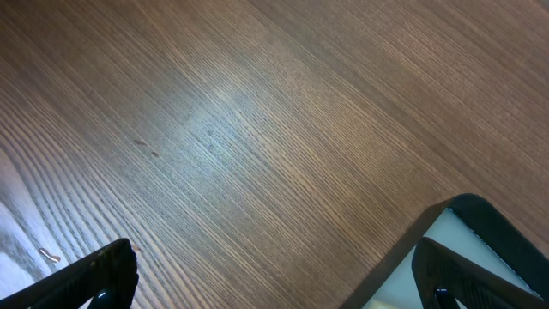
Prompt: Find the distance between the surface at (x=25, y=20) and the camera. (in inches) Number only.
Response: 11.3

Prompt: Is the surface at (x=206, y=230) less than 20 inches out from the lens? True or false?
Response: true

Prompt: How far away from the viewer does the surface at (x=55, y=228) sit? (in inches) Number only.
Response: 9.5

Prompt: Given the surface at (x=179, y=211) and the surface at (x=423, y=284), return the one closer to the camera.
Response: surface at (x=423, y=284)

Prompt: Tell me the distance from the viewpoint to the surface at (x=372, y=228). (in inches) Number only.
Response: 10.3

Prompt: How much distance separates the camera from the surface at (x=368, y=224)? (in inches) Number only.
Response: 10.3

